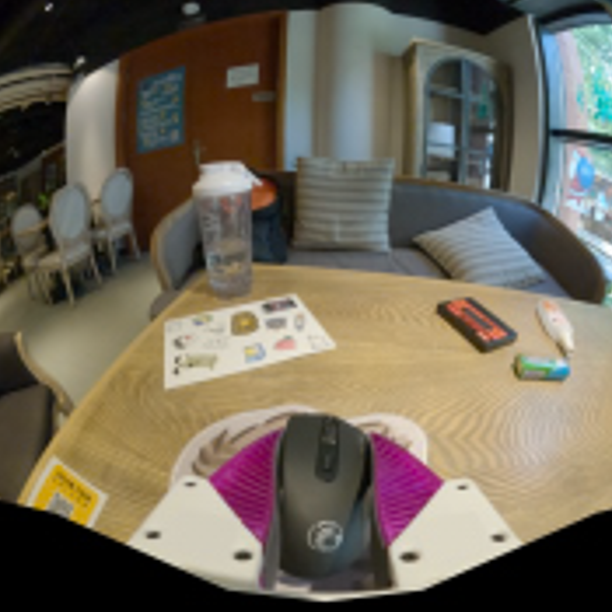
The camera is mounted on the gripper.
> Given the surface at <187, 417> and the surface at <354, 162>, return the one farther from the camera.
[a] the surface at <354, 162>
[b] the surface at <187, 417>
a
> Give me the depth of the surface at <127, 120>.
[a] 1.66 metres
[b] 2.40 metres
b
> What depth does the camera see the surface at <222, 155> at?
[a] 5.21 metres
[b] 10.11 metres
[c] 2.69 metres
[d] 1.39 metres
c
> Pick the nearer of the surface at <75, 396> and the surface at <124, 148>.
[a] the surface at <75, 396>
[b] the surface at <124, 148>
a
